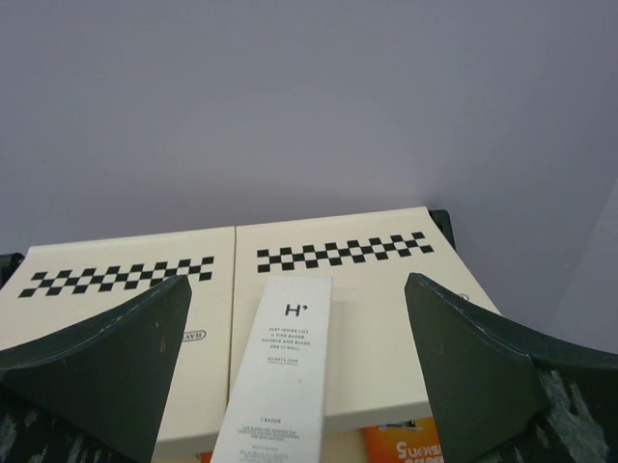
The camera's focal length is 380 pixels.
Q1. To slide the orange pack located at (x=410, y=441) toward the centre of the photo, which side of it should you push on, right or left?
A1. right

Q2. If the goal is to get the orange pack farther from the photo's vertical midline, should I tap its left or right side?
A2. left

